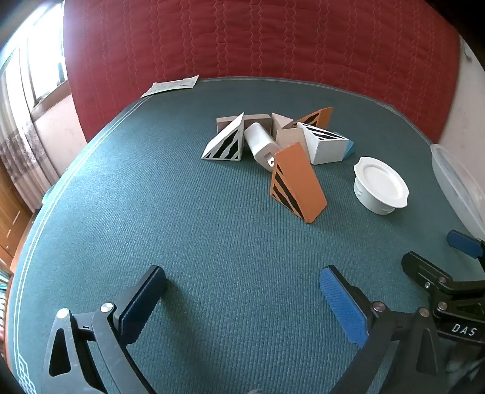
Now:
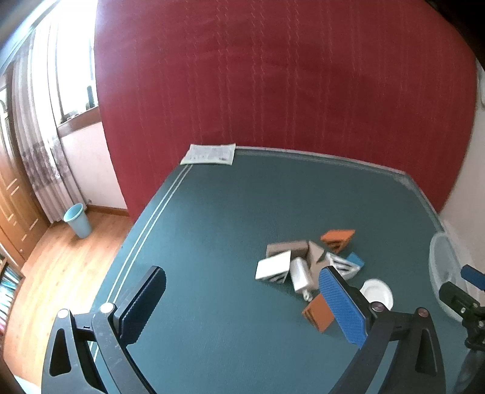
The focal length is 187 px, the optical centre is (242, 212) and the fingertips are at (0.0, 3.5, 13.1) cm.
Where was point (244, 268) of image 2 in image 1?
[189, 152]
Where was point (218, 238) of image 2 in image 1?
[164, 134]
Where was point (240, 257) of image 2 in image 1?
[186, 143]
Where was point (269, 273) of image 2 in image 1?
[216, 142]
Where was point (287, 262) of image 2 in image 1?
[239, 121]
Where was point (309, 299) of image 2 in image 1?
[275, 162]
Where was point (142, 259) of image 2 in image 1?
[81, 172]
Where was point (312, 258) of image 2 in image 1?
[277, 126]
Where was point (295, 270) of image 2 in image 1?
[252, 133]
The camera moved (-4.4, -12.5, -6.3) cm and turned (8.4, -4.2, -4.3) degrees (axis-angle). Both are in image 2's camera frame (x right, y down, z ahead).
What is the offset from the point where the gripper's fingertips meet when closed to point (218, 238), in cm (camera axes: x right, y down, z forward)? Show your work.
Same point in image 1: (164, 134)
Lens distortion: too large to triangulate
Depth ~ 31.0 cm
Right of the camera = (x - centre x) * depth / focal length = (218 - 242) * 31.0 / 187 = -4.0 cm
Down from the camera = (y - centre y) * depth / focal length = (238 - 212) * 31.0 / 187 = 4.3 cm
From the fingertips = (right, down, depth) - fingertips = (-4.0, 4.3, 31.0) - (0.0, 3.5, 13.1) = (-4.0, 0.8, 17.9) cm
Between the fingers? no
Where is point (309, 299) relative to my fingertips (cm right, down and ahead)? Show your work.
Same point in image 1: (275, 162)
Lens distortion: too large to triangulate
Depth ~ 21.9 cm
Right of the camera ~ 8.8 cm
Down from the camera ~ 11.7 cm
From the fingertips = (right, down, depth) - fingertips = (8.8, 11.7, 21.9) - (0.0, 3.5, 13.1) = (8.8, 8.2, 8.8) cm
Between the fingers? no
